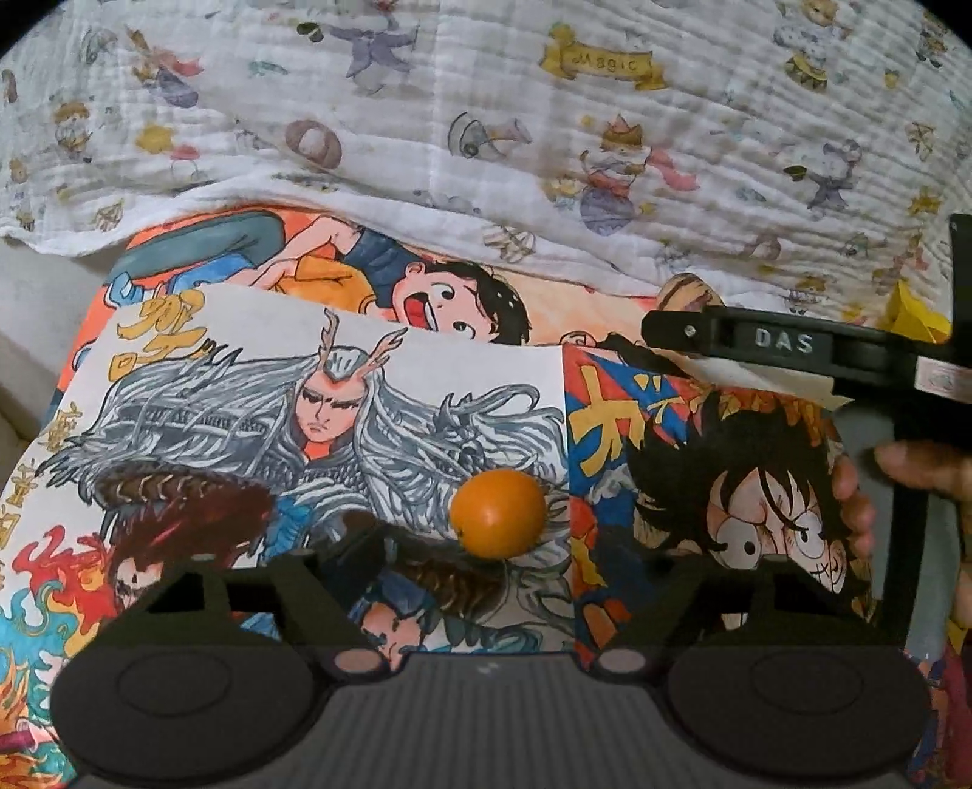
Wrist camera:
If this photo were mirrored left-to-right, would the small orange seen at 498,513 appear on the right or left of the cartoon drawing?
Left.

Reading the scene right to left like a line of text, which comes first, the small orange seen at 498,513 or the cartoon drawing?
The small orange.

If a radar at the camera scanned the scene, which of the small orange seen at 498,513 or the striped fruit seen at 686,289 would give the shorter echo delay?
The small orange.

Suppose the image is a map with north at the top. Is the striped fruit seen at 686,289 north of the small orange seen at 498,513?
Yes.

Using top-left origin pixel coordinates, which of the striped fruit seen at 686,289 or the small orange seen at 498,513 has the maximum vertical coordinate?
The small orange.

